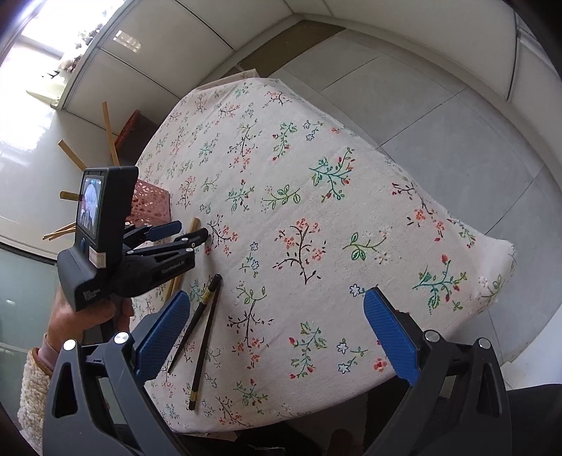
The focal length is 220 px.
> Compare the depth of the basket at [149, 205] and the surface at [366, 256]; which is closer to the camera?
the surface at [366, 256]
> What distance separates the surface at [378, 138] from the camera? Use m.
0.443 metres
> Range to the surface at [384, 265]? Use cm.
14.8 centimetres
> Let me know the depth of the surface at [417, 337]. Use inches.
2.5 inches
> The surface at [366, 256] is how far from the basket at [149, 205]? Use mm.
314 millimetres
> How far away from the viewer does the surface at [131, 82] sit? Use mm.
731 millimetres
